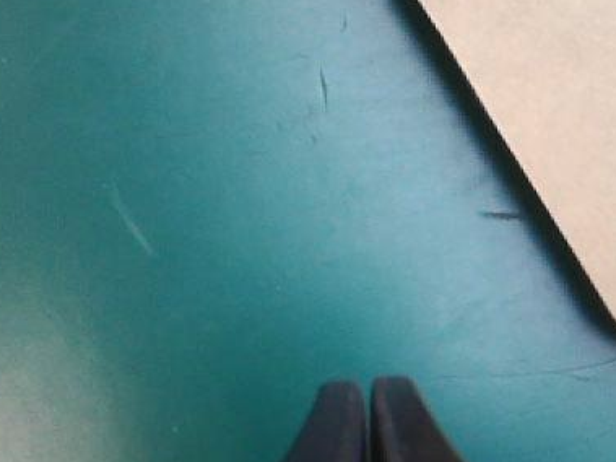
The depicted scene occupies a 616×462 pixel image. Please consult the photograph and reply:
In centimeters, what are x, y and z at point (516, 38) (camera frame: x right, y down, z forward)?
(4.8, -4.5, 18.3)

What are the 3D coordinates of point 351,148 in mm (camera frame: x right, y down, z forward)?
(10, -19, 182)

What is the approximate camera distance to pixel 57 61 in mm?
189

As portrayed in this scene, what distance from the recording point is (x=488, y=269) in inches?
7.02

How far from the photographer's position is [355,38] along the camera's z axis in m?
0.185

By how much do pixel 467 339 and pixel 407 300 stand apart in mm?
16

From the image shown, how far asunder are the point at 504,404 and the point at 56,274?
0.104 metres

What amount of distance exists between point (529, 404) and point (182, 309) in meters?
0.079

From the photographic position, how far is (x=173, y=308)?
0.595ft

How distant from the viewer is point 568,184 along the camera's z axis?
17.9cm

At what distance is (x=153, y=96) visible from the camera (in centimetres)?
18.6

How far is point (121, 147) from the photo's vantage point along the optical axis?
18.6 centimetres

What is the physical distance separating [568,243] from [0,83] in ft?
0.437

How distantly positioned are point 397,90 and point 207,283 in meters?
0.062

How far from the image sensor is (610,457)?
173mm

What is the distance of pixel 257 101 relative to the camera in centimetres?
18.5

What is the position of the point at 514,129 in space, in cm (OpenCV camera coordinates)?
(4.7, -2.3, 18.1)

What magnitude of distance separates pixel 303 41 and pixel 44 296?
0.268 ft
